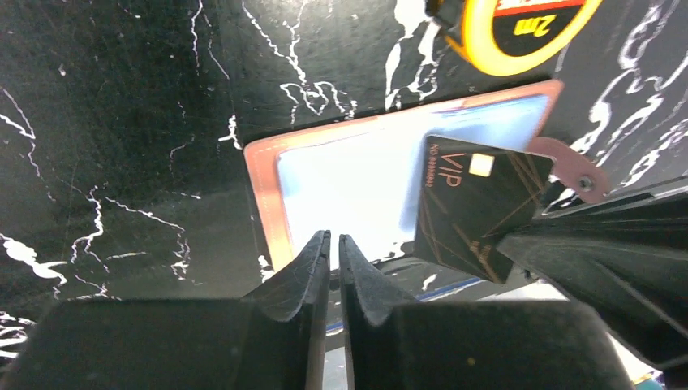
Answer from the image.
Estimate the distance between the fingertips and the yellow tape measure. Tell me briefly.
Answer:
Something like 3.9 inches.
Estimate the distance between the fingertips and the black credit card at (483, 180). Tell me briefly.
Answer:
Something like 3.0 inches.
